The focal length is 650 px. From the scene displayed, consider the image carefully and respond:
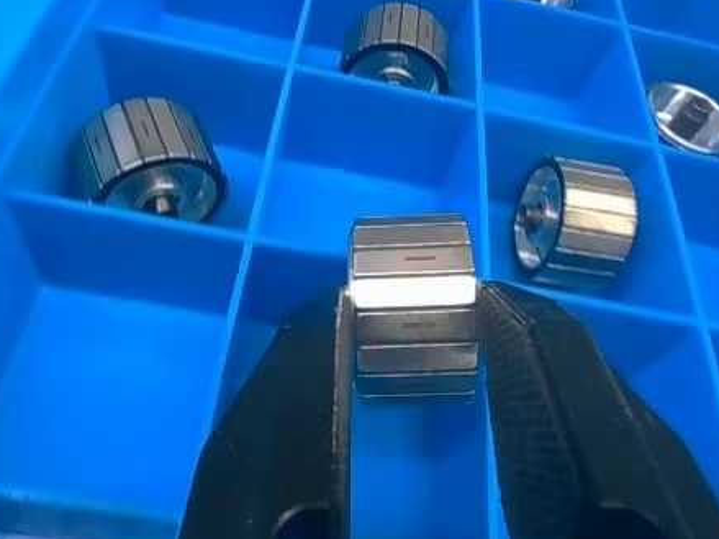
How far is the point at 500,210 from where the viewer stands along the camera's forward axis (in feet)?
0.629

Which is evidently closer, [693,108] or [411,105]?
[411,105]

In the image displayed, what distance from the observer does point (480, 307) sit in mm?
101

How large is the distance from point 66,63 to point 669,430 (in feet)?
0.444

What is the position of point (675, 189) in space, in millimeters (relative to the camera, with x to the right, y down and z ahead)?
(90, -23, 183)

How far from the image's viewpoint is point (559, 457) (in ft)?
0.216

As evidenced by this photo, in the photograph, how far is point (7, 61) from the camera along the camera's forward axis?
11.7cm

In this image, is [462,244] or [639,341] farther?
[639,341]

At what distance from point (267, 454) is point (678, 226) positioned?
13.0 centimetres

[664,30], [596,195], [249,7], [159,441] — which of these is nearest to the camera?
[159,441]

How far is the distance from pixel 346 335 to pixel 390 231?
0.035 meters

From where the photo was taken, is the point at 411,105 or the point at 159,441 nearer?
the point at 159,441

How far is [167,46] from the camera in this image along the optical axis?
15.4 cm

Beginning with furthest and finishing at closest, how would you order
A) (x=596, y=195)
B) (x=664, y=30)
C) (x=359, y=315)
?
(x=664, y=30), (x=596, y=195), (x=359, y=315)

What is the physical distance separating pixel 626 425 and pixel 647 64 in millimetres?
181

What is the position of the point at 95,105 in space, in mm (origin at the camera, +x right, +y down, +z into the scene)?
(-66, -41, 159)

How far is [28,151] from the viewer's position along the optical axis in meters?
0.129

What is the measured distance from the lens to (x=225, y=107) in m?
0.169

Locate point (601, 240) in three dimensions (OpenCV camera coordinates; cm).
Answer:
(6.1, -0.7, 16.2)

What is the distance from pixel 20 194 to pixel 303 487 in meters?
0.092

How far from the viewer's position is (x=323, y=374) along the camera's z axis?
0.242 ft

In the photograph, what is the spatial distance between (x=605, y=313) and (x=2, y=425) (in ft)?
0.422

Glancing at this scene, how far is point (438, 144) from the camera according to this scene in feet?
0.582
